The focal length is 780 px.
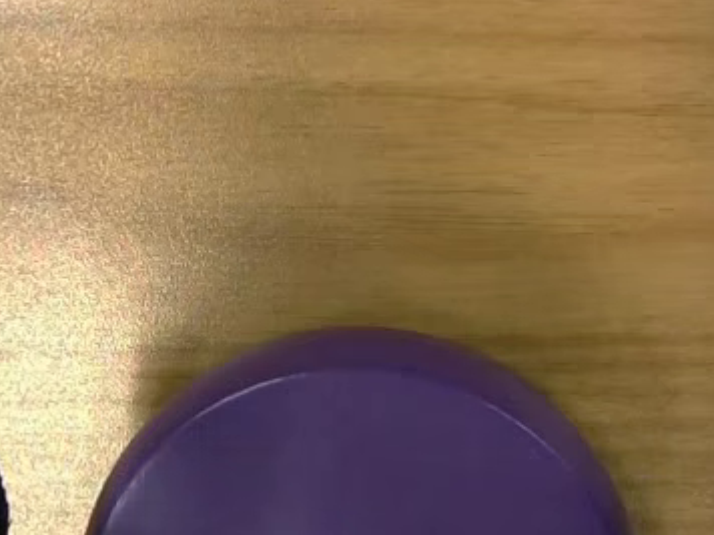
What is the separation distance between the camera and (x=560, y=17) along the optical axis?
0.12m

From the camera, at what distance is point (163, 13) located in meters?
0.12

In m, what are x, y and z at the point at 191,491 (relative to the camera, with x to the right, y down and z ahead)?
(-0.021, 0.029, 0.104)

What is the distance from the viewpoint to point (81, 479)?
0.13m

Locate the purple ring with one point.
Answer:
(355, 473)

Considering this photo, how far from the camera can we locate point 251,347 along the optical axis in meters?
0.12

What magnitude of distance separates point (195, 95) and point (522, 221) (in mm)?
54

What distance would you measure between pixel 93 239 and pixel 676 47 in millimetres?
94

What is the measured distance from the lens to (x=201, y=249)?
0.12 meters

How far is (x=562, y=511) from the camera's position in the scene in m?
0.10

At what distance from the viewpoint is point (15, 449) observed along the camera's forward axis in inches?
4.97

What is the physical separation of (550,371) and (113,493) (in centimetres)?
6.5

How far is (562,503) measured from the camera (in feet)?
0.33

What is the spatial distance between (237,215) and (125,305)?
0.074ft

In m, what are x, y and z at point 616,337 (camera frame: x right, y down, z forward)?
(0.040, 0.011, 0.119)
